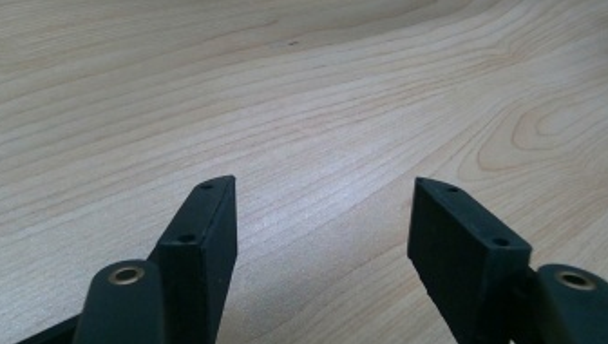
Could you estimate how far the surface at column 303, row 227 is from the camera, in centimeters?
It's 14.6 centimeters away.
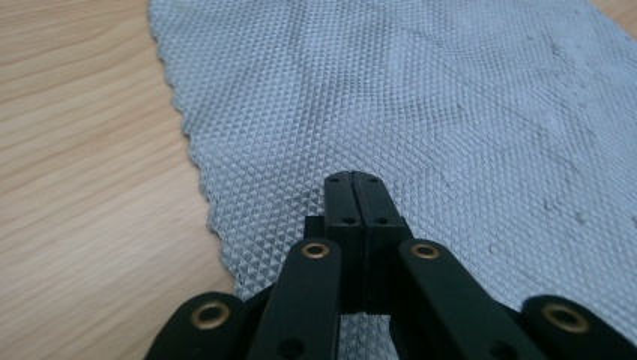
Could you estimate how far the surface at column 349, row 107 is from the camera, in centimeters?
It's 16.7 centimeters away.
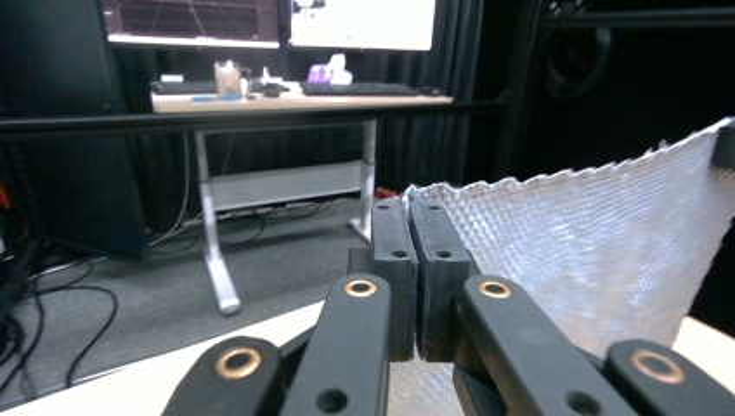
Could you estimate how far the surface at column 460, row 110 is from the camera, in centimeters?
It's 129.4 centimeters away.
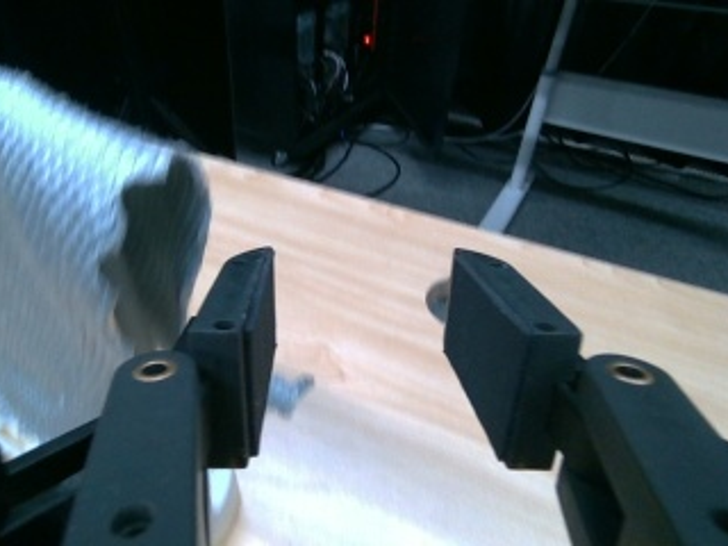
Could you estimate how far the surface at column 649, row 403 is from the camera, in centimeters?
It's 6.6 centimeters away.
